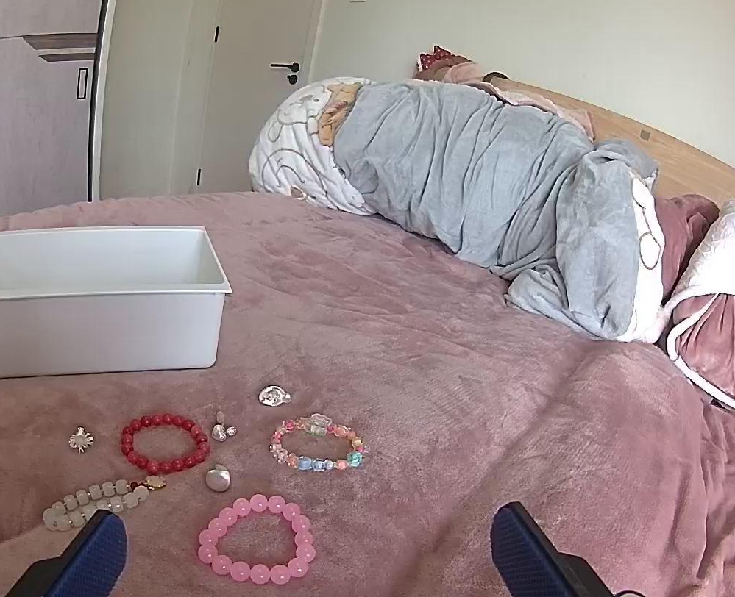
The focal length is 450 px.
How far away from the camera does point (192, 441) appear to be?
330mm

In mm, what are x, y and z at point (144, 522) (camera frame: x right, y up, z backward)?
(-142, -140, -237)

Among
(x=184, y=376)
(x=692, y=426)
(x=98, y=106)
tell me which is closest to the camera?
(x=184, y=376)

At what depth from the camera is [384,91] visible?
111.2 centimetres

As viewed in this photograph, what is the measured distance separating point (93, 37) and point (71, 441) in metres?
1.888

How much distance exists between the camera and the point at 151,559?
21.0cm

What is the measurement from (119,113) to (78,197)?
0.784m

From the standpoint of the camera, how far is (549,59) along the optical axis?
132.4 centimetres

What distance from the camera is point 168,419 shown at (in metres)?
0.339

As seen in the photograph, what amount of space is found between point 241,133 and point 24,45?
1335 mm

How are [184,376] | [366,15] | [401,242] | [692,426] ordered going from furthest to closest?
[366,15], [401,242], [692,426], [184,376]

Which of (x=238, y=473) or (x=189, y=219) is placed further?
(x=189, y=219)

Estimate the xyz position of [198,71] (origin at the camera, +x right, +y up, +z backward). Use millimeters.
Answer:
(-970, 1447, -2406)

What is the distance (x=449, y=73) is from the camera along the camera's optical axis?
1.431 m

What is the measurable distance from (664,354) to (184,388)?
82.1cm

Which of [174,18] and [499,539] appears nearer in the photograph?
[499,539]

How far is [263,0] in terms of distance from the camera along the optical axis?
6.783ft

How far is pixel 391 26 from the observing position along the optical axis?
167.2cm

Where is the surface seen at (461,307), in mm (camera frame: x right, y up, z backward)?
(153, -12, -728)

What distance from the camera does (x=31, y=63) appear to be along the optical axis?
124.0 centimetres

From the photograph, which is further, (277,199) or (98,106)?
(98,106)

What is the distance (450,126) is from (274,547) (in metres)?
0.993

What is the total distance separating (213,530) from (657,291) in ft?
2.558
